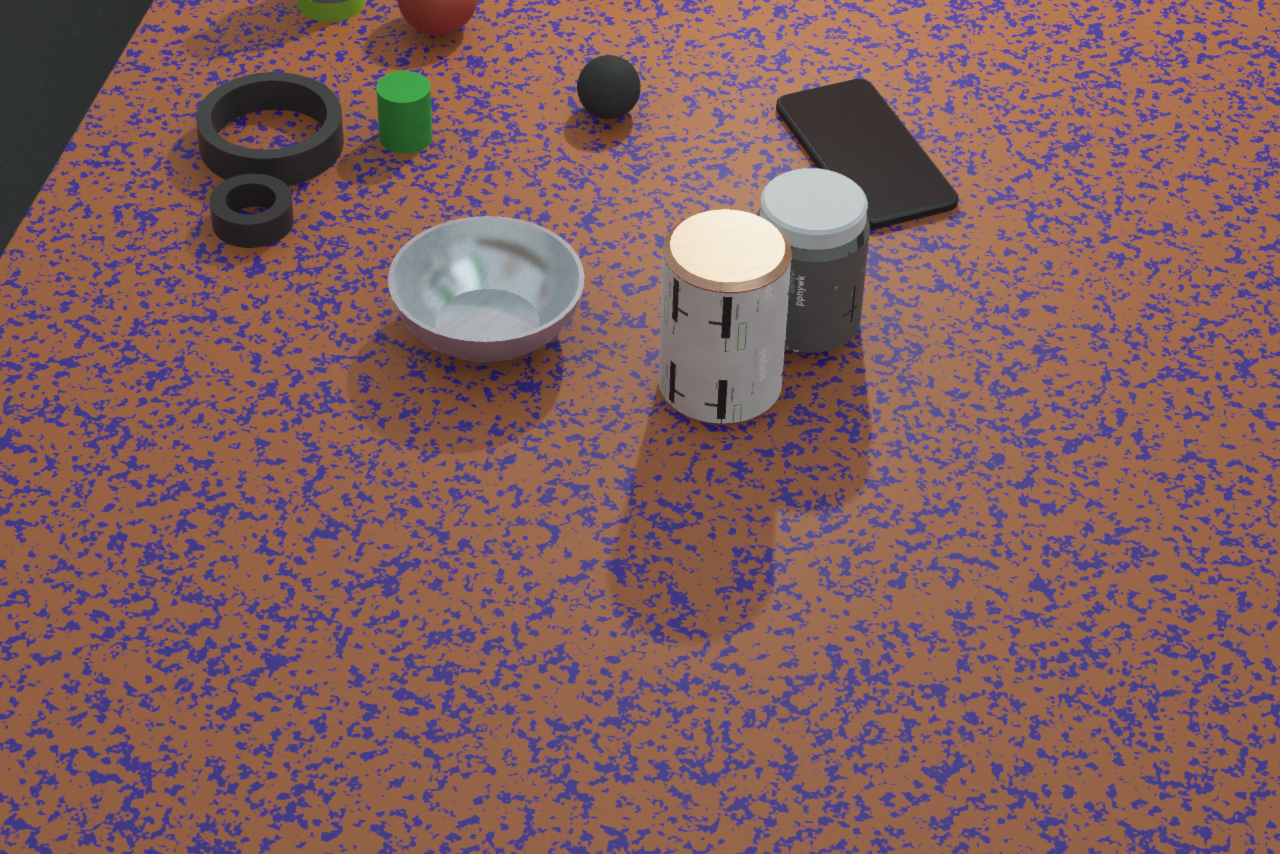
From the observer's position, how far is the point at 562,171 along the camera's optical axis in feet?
5.873

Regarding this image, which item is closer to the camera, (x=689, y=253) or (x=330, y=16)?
(x=689, y=253)

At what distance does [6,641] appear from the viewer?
4.840 feet

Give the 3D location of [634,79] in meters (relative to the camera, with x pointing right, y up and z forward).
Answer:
(-0.004, 0.231, 1.811)

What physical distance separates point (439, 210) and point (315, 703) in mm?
424

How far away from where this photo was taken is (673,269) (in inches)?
61.06

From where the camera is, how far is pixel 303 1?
6.260 feet

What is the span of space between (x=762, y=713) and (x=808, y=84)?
1.878 feet

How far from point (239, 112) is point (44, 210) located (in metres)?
0.154

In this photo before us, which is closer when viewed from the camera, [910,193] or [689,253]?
[689,253]

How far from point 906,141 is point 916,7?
17.1cm

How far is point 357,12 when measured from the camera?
191.7 centimetres

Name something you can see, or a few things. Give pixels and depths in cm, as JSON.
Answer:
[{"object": "bowl", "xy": [486, 287], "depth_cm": 169.4}]

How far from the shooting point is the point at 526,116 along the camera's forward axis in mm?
1833

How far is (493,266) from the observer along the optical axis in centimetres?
169.6

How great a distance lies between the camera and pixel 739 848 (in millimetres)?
1382

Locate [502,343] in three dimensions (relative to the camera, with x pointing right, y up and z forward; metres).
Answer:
(-0.081, 0.049, 1.606)
